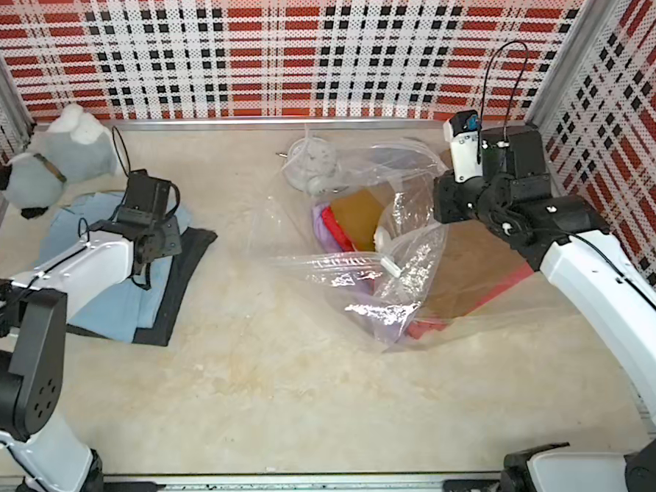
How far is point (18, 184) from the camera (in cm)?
103.8
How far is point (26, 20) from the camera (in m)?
1.07
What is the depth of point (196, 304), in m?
0.96
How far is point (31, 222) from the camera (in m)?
1.05
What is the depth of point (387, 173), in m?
0.88
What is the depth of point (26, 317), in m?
0.48
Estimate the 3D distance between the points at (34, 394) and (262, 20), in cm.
82.3
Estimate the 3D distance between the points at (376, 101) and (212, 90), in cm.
38.6
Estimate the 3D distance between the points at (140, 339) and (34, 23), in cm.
65.4
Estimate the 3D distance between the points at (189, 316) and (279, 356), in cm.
17.0
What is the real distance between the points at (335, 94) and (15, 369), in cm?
95.5
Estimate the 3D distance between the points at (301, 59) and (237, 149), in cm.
24.4
